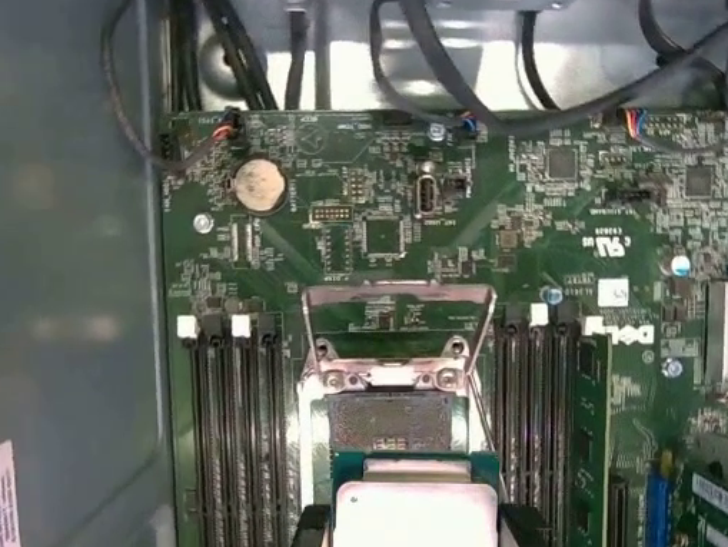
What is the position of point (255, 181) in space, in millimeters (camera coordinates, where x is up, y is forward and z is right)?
(36, 228, -43)

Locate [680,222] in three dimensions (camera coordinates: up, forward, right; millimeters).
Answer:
(21, 235, 134)

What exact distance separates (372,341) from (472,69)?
124 millimetres

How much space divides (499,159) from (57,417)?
0.599 feet

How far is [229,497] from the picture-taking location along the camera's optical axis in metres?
0.23

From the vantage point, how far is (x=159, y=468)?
0.739 ft

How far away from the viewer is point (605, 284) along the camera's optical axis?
23.6 cm

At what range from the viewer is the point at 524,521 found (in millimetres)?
132

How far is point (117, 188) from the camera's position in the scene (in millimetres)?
199

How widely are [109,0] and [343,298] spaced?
0.13m

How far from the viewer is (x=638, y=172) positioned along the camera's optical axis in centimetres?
23.5

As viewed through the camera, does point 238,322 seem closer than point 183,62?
Yes

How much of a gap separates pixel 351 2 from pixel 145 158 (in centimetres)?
11.0

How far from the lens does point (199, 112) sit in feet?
0.77

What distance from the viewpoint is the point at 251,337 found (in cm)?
22.3

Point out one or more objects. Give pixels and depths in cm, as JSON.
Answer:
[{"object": "open socket", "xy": [392, 427], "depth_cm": 23.3}]

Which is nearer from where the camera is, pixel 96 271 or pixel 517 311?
pixel 96 271

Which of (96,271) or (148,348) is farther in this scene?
(148,348)
